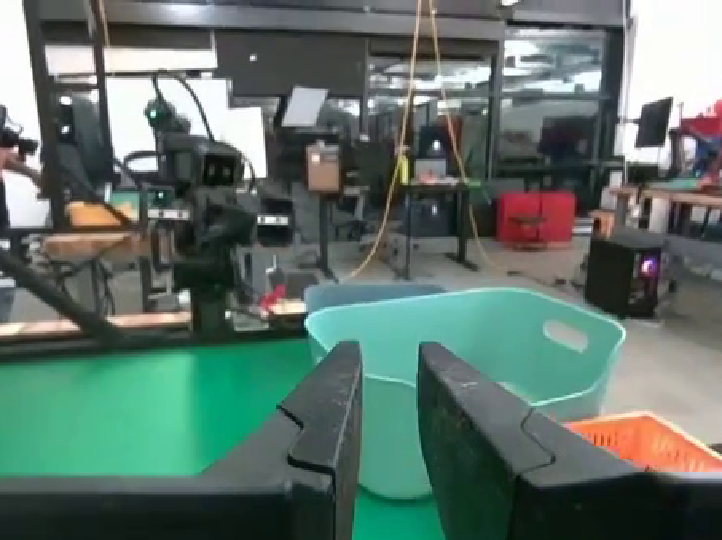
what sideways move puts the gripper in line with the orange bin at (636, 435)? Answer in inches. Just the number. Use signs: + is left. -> -9.2
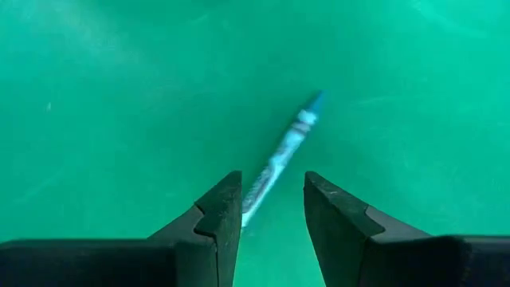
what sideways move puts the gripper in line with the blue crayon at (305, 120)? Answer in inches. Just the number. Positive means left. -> -0.6
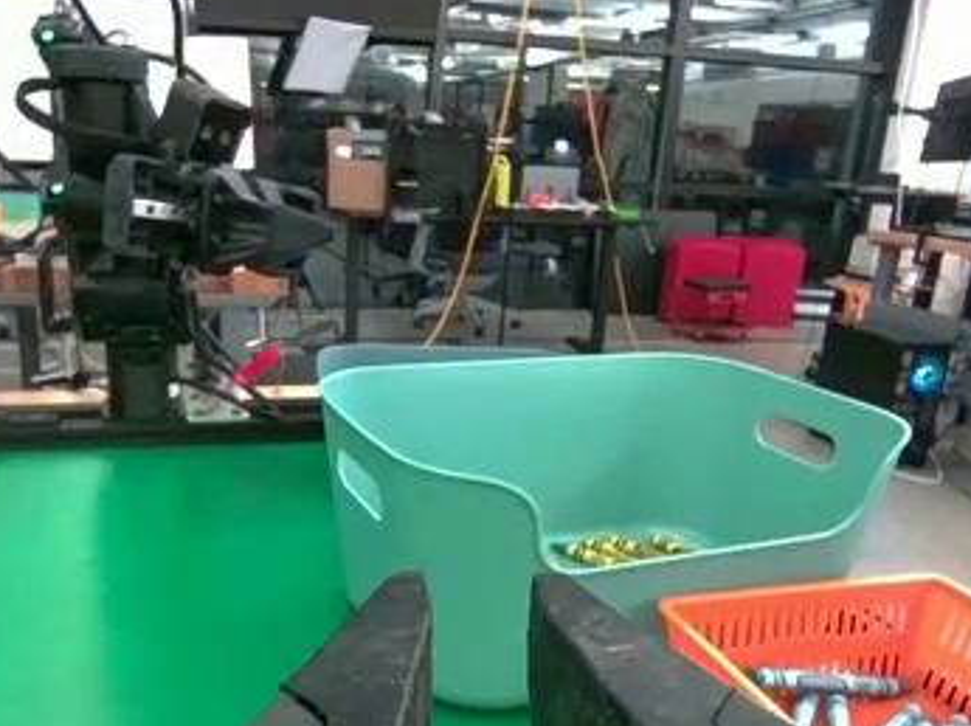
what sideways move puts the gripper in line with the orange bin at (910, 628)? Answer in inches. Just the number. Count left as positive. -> -8.8
